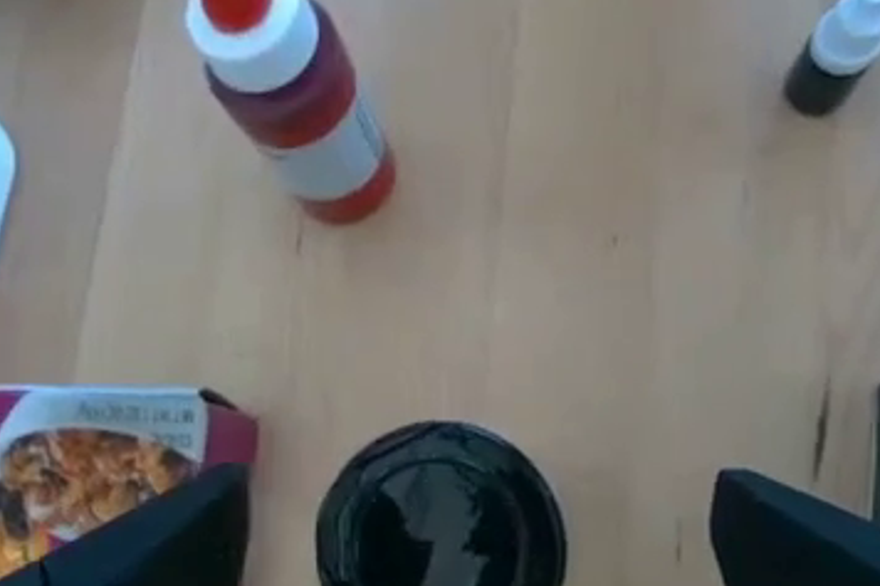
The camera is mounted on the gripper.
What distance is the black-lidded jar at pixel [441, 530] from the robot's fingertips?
Approximately 3.1 cm.
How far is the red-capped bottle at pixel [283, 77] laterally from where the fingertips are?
Left by 3.8 cm.
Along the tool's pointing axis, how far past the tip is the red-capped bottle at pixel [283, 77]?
Approximately 10.0 cm.
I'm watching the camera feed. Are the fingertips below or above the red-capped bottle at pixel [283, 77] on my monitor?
Below.
